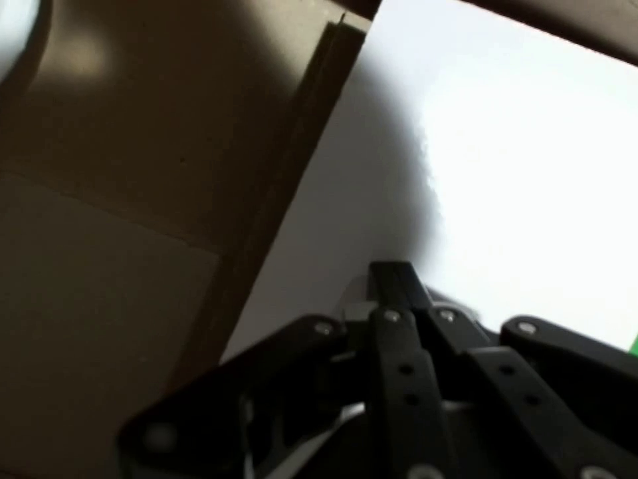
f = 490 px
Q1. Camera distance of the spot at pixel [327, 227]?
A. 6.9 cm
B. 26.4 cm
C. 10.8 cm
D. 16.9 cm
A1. D. 16.9 cm

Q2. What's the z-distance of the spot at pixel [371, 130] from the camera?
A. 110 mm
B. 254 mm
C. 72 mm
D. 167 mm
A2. D. 167 mm

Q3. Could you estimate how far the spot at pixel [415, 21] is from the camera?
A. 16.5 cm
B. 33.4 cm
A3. A. 16.5 cm

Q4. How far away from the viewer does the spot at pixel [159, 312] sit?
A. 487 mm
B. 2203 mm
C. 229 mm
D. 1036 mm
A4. C. 229 mm

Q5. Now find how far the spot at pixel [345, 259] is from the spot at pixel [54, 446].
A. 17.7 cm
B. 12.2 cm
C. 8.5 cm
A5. A. 17.7 cm

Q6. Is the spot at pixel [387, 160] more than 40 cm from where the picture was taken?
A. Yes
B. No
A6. B. No

